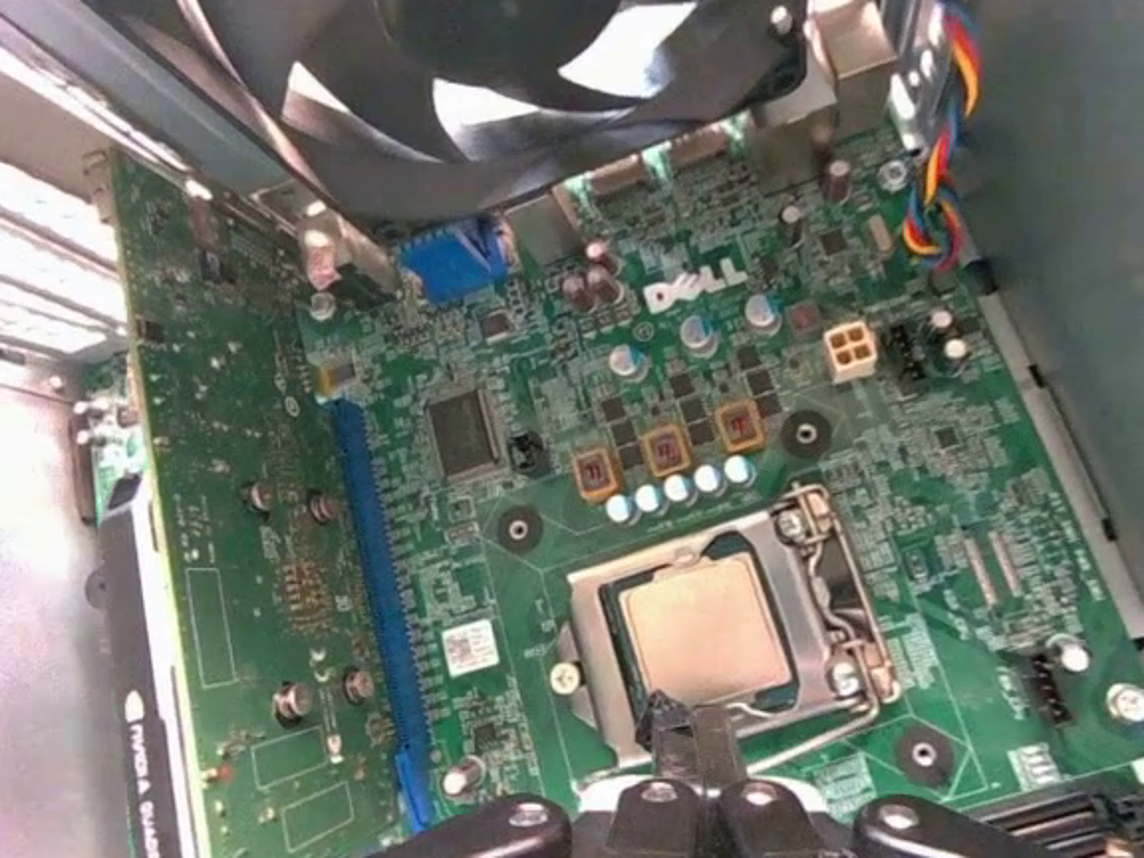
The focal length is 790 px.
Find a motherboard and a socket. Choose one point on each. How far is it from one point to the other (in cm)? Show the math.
Motherboard: pixel (594, 521), depth ≈ 20.0 cm
Socket: pixel (721, 644), depth ≈ 18.1 cm
Difference across the image ≈ 4.0 cm
Depth difference = 20.0 − 18.1 = 1.9 cm
Straight-line distance = √(difference across the image² + depth difference²) = √(4.0² + 1.9²) = 4.4 cm
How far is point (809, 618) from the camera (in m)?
0.180
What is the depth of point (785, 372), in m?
0.199
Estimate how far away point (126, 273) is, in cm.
15.2
